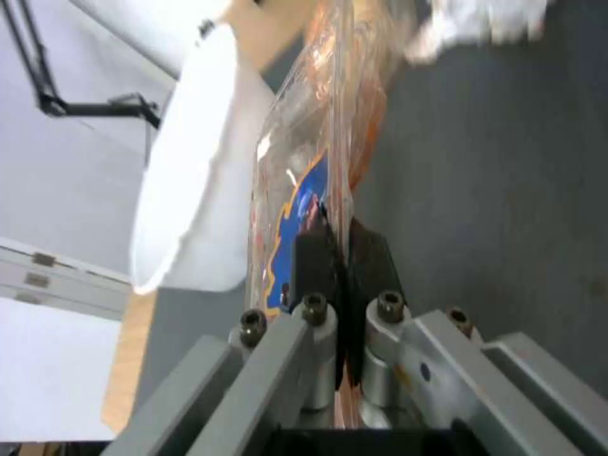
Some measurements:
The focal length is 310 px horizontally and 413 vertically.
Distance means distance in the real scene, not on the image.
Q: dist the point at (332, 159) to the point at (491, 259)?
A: 3.8 in.
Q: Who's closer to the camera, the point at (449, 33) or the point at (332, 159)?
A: The point at (332, 159).
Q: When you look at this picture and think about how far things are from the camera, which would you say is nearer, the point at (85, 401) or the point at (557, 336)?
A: The point at (557, 336).
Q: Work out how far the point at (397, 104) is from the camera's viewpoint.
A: 9.3 in.
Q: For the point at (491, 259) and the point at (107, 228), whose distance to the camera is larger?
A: The point at (107, 228).
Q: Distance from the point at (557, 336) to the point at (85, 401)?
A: 47.0 in.
